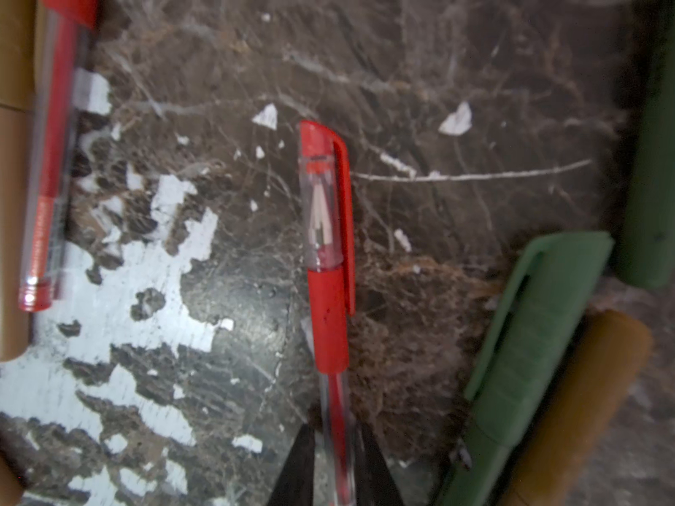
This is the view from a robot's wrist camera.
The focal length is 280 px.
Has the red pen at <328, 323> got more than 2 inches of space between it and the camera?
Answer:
Yes
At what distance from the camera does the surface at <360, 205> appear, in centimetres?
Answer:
8.3 centimetres
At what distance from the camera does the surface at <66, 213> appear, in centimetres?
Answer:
9.2 centimetres
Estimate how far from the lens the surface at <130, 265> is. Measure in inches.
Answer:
3.7 inches
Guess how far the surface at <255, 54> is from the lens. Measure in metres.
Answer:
0.078 metres
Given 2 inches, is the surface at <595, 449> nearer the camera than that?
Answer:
No
